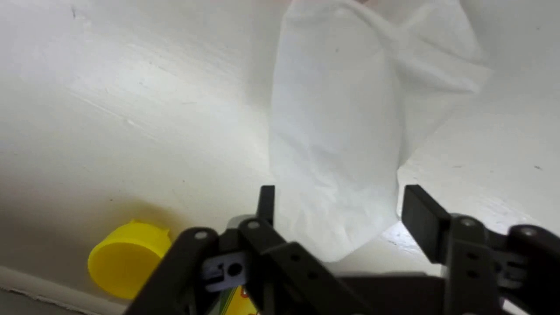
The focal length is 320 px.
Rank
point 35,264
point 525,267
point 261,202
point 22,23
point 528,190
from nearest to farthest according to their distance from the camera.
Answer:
point 525,267, point 261,202, point 22,23, point 528,190, point 35,264

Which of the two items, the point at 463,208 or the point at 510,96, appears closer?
the point at 510,96

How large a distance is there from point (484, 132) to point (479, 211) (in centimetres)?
6.8

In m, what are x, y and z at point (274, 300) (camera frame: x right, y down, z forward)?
(-0.002, 0.045, 0.102)

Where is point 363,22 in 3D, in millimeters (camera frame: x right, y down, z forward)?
(47, -79, 185)

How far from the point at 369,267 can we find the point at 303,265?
205 mm

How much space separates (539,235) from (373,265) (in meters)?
0.17

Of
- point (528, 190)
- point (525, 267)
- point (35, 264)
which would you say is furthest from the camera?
point (35, 264)

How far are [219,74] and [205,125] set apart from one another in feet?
0.12

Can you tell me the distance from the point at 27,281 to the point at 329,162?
0.911 ft

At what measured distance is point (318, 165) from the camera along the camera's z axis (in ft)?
0.73

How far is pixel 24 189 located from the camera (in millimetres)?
239

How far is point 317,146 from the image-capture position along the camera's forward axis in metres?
0.22

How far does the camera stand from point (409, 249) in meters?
0.27

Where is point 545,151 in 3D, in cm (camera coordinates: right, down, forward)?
(18.4, -0.6, 22.4)

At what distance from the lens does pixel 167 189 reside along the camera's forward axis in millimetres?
239

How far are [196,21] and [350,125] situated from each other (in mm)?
114

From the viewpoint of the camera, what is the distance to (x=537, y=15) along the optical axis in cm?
18.4

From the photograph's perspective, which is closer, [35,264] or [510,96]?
[510,96]

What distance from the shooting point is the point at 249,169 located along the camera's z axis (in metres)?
0.23

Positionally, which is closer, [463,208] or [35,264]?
[463,208]

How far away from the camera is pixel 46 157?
22.7cm

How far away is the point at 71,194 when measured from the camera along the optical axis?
24.1 centimetres
